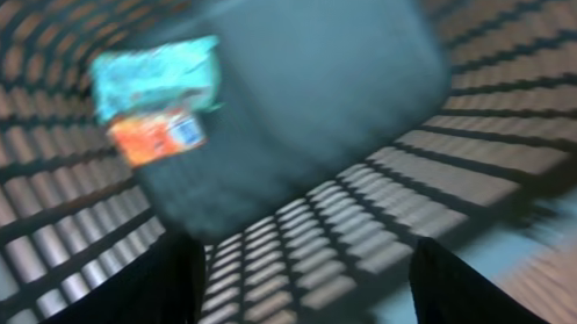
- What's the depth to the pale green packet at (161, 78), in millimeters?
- 372mm from the camera.
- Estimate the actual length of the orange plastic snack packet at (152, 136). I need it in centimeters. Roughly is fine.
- My estimate is 8cm.
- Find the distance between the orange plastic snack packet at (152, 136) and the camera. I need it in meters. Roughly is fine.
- It's roughly 0.35m from the lens.
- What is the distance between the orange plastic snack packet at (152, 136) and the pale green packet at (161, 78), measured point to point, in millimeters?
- They're about 60mm apart.
